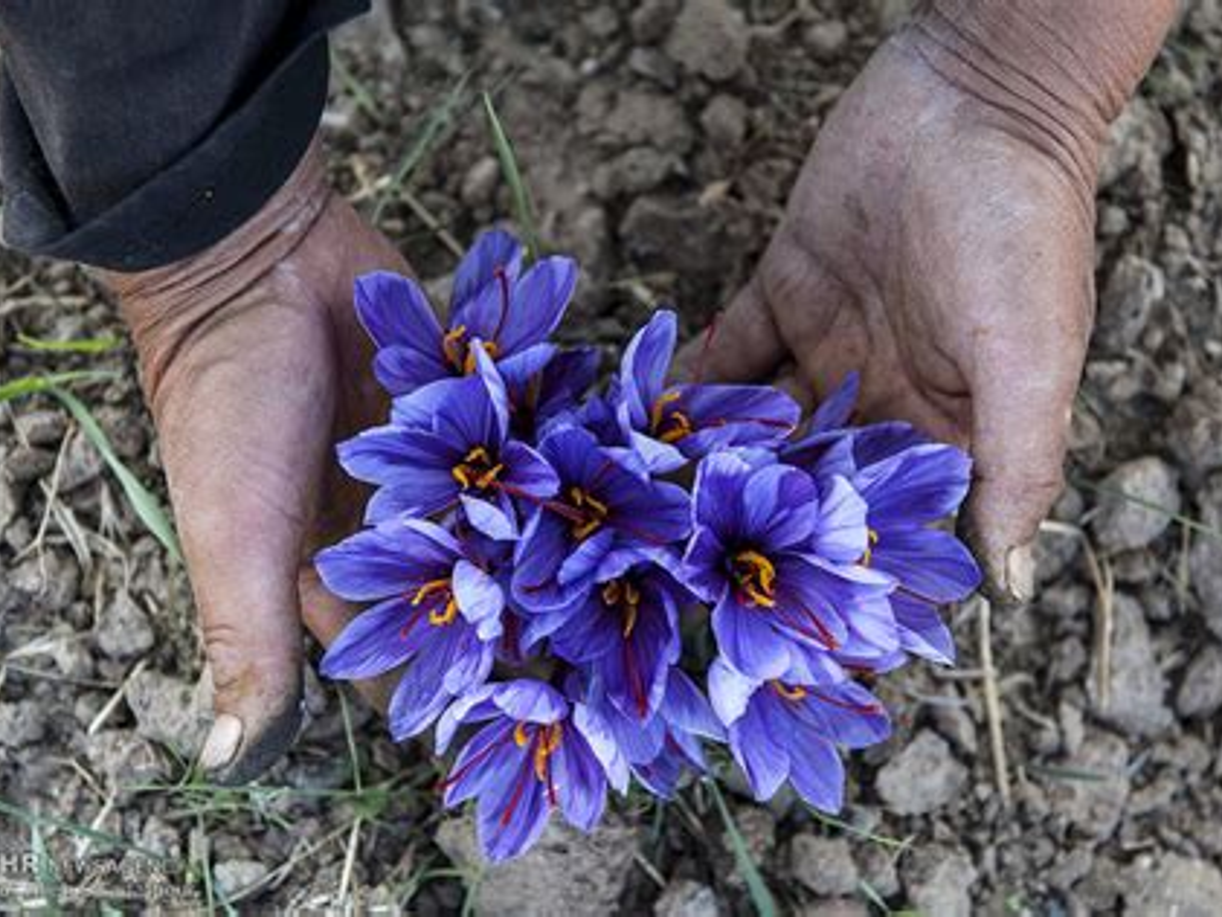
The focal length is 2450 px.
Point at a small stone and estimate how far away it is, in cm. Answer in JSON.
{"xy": [1133, 677], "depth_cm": 68.7}
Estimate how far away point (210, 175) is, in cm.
59.9
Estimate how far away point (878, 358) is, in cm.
65.2
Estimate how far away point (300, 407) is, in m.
0.61
